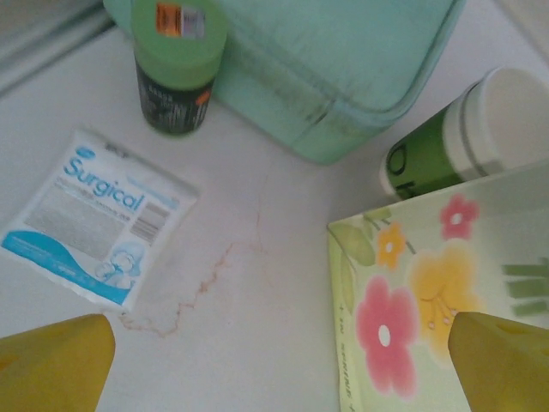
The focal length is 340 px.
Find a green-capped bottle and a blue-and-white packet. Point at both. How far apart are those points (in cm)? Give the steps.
Green-capped bottle: pixel (177, 65), depth ≈ 17.7 cm
Blue-and-white packet: pixel (94, 218), depth ≈ 23.6 cm
Gap across the image ≈ 11.2 cm
Depth gap = 23.6 - 17.7 = 5.9 cm
Total distance = √(gap across the image² + depth gap²) = √(11.2² + 5.9²) = 12.7 cm
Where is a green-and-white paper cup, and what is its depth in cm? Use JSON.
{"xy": [434, 146], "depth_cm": 25.1}
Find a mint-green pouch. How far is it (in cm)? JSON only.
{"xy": [342, 60], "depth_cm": 22.7}
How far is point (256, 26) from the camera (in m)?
0.212
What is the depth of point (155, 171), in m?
0.258
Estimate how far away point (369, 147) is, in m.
0.331
